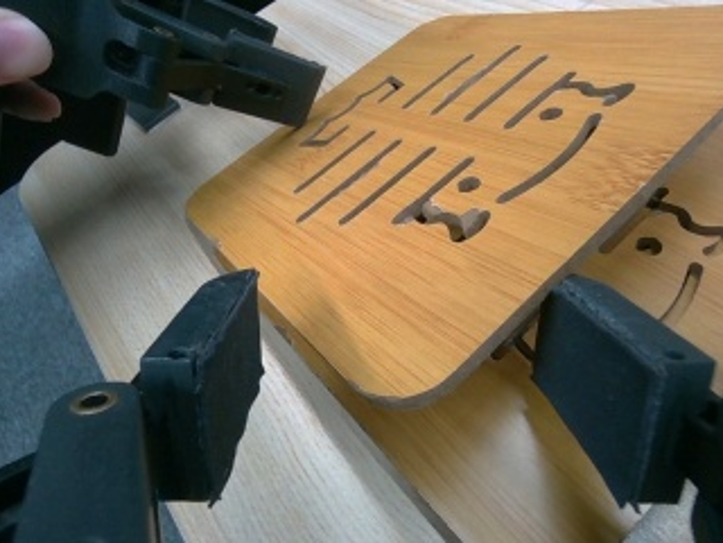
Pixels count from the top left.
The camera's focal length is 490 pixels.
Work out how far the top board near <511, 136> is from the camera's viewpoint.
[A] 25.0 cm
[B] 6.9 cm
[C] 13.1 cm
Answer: C
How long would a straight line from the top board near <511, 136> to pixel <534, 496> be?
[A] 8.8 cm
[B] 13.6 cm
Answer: A
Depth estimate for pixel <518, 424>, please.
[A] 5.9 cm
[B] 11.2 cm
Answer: B
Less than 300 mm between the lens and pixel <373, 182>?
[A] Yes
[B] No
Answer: A
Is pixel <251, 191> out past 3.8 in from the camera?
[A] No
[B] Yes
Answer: B
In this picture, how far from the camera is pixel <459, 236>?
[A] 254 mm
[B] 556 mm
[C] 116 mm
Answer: C
